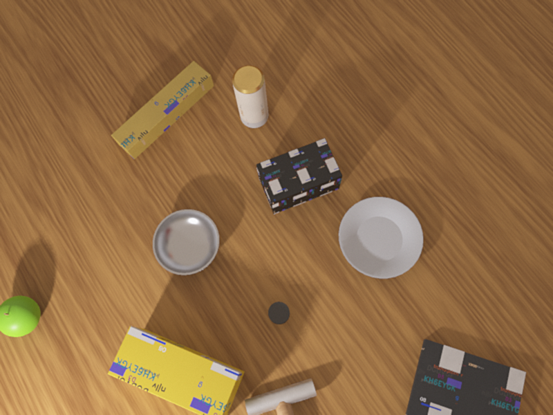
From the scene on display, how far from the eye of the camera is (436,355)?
794 mm

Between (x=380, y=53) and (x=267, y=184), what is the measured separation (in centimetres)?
37.0

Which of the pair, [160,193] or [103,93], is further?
[103,93]

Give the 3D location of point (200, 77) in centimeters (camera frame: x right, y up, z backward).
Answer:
(-14.2, 24.1, -92.8)

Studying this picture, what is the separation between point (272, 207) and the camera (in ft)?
2.782

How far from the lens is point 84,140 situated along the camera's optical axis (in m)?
0.944

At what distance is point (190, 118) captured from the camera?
949mm

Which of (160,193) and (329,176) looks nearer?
(329,176)

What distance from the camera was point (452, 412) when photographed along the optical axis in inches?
30.25

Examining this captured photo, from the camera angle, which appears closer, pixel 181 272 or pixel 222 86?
pixel 181 272

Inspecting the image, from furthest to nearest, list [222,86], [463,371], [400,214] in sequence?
1. [222,86]
2. [400,214]
3. [463,371]

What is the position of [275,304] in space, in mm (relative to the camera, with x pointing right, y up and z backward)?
(-2, -160, -822)

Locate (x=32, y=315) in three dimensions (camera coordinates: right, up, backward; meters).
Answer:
(-0.395, -0.175, -0.807)

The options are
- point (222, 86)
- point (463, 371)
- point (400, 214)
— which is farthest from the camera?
point (222, 86)

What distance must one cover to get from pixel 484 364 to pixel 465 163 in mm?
347

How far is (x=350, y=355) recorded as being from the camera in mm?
812

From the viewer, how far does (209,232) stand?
87.1cm

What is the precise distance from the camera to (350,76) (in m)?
0.963

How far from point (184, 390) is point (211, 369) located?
0.048 metres

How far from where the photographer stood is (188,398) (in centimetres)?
73.2

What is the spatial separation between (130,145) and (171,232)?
174mm

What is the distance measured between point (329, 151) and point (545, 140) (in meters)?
0.407

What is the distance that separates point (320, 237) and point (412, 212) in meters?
0.164
